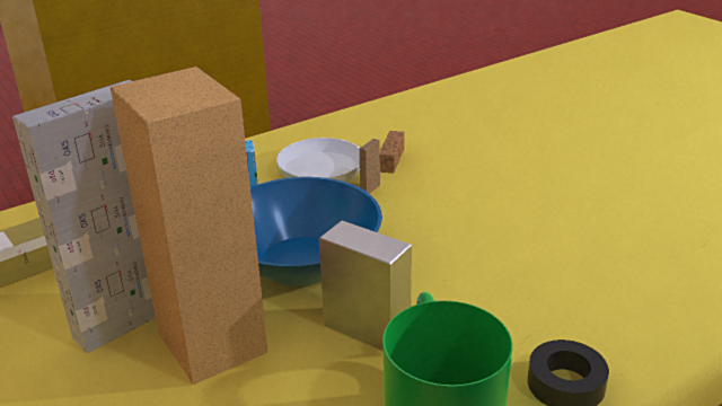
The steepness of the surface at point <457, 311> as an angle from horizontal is 90 degrees.
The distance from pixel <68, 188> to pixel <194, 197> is 4.2 inches.
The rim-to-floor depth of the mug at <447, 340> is 3.1 inches.
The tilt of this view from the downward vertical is 59 degrees.
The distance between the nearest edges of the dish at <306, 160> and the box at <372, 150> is 0.6 inches.
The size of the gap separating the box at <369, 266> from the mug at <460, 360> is 0.6 inches.
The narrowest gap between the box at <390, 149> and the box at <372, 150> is 1.1 inches.
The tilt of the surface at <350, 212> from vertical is 38 degrees.
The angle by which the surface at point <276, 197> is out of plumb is 34 degrees.
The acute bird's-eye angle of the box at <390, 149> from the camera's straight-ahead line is 14 degrees.
